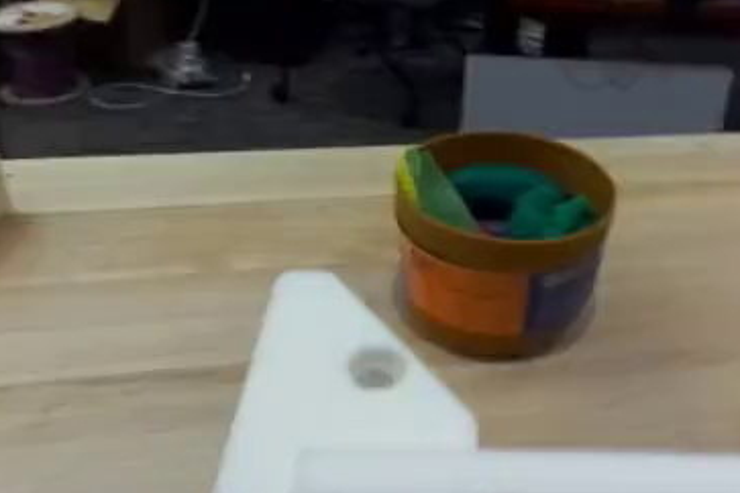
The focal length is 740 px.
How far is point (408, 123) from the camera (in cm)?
274.7
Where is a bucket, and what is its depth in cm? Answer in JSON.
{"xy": [494, 292], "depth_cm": 43.0}
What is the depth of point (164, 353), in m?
0.453
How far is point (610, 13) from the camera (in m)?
1.589
